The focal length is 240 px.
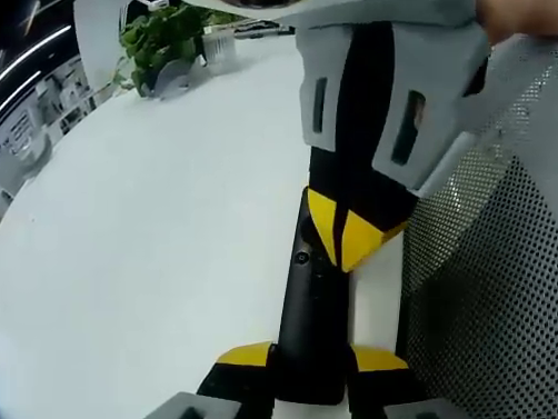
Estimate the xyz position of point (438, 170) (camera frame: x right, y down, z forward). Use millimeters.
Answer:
(52, -14, 64)

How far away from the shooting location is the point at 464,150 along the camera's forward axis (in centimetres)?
5.6

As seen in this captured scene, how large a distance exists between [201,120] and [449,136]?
34.6 centimetres

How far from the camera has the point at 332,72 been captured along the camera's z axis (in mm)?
85

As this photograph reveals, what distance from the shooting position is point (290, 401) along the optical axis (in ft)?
0.299

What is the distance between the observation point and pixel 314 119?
0.103 m

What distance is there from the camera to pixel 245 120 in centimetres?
30.8

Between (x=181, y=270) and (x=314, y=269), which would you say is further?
(x=181, y=270)

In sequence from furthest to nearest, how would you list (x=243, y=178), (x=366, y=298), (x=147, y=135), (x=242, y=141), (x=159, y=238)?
1. (x=147, y=135)
2. (x=242, y=141)
3. (x=243, y=178)
4. (x=159, y=238)
5. (x=366, y=298)

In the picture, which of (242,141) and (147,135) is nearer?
(242,141)

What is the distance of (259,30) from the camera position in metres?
1.374

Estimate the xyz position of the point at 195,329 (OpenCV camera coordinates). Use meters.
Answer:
(-0.057, 0.075, 0.131)

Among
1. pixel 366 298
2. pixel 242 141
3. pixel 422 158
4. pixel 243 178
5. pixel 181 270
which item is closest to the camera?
pixel 422 158

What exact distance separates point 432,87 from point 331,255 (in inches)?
4.04

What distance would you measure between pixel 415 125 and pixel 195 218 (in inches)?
7.00

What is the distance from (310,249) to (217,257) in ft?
0.225

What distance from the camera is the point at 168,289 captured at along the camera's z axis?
0.152 m

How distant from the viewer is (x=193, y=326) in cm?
13.2

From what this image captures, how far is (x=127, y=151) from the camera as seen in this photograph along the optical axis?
12.30 inches

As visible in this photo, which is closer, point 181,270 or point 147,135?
point 181,270

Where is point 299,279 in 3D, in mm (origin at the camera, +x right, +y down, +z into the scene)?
(12, 42, 137)

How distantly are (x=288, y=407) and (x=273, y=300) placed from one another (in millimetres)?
67

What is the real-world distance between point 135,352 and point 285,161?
0.214m
